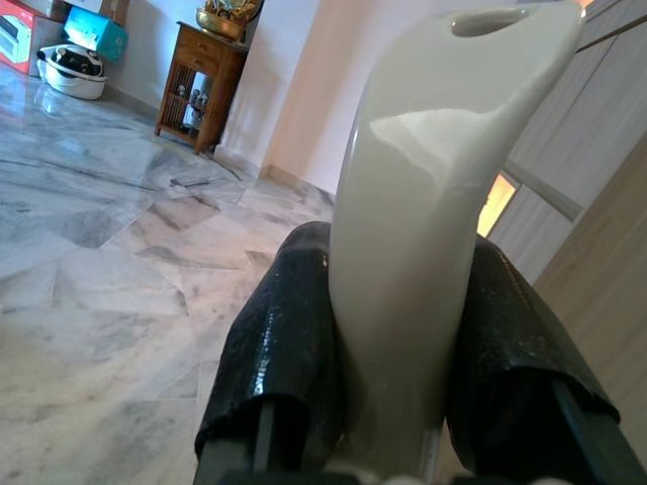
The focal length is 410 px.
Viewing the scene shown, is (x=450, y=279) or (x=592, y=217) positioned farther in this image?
(x=592, y=217)

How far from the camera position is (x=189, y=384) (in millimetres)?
1037

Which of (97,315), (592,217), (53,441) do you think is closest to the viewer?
(592,217)

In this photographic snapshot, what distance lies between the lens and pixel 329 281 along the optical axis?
0.210 feet

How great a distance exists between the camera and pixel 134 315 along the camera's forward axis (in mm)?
1172

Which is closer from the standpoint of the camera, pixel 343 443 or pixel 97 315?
pixel 343 443

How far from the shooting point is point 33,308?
3.459 ft

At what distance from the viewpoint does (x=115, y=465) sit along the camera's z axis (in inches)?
32.26

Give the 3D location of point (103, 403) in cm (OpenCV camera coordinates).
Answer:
(-49.0, 36.9, 90.6)

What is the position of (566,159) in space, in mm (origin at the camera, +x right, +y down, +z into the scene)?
(505, -163, 860)

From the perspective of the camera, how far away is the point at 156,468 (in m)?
0.839

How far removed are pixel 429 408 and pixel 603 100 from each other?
969 millimetres

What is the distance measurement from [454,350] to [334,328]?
18 mm

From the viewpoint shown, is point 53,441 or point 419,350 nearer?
point 419,350

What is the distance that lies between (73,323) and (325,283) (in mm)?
1211

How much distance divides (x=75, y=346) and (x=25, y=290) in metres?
0.245

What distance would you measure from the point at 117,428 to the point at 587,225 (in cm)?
97.2

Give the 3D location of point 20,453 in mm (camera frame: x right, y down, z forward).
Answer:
(-579, 411, 785)

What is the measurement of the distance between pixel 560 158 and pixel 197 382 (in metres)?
1.010

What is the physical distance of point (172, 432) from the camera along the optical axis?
0.909 metres

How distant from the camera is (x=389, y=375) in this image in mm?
63

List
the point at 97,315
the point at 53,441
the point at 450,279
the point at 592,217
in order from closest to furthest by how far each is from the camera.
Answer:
the point at 450,279 → the point at 592,217 → the point at 53,441 → the point at 97,315

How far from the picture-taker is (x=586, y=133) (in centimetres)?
82.6
